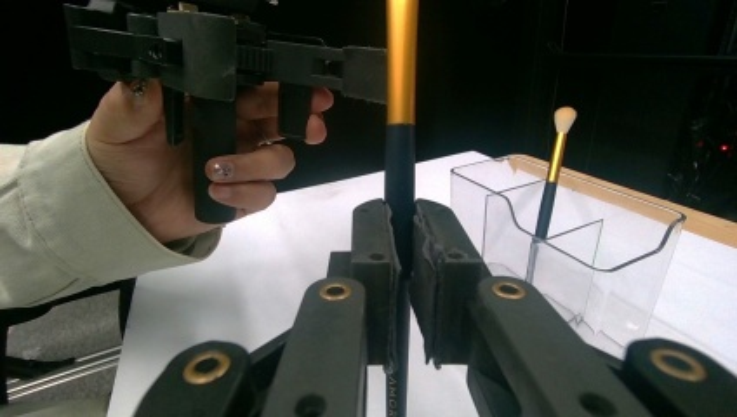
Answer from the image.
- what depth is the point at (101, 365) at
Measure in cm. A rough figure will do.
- Roughly 104 centimeters from the viewpoint.
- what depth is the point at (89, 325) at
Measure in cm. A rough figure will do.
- Roughly 124 centimeters from the viewpoint.
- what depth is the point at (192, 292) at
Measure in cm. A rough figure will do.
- Roughly 32 centimeters from the viewpoint.
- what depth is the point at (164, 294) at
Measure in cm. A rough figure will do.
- Roughly 32 centimeters from the viewpoint.
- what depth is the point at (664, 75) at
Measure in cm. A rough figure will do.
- Roughly 122 centimeters from the viewpoint.
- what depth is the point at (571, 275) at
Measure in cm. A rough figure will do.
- Roughly 19 centimeters from the viewpoint.
